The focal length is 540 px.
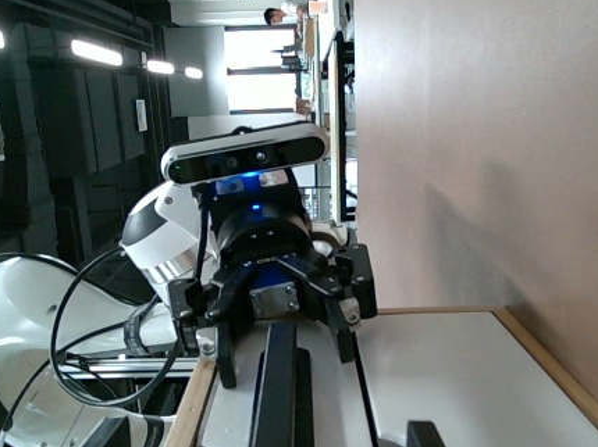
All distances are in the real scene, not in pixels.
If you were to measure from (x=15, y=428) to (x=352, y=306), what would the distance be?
577 mm

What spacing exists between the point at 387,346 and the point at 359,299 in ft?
0.11

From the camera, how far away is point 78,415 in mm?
720

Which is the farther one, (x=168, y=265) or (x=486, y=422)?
(x=168, y=265)

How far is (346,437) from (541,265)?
6.67 inches

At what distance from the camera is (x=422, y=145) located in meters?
0.64

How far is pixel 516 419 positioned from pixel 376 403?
0.07 metres

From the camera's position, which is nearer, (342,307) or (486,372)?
(486,372)

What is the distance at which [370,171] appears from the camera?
112.1 centimetres

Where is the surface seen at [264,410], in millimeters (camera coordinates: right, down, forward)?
(-13, 70, 199)

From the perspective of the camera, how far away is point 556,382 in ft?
0.92

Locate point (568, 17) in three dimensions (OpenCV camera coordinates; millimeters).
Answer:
(142, -109, 283)

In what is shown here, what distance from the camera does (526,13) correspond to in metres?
0.34

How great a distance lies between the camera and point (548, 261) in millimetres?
313

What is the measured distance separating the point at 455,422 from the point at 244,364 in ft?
0.39

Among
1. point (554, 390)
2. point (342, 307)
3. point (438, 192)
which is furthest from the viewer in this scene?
point (438, 192)

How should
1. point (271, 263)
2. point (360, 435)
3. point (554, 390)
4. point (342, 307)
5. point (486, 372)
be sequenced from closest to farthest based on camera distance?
point (360, 435) < point (554, 390) < point (486, 372) < point (342, 307) < point (271, 263)

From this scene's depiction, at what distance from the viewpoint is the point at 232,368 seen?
0.932ft

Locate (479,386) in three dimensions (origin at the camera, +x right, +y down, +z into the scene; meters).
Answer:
(0.093, 0.085, 0.274)

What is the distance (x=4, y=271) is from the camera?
59.5 cm

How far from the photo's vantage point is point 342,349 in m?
0.30

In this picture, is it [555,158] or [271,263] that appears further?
[271,263]

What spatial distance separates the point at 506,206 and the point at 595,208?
11.6 cm
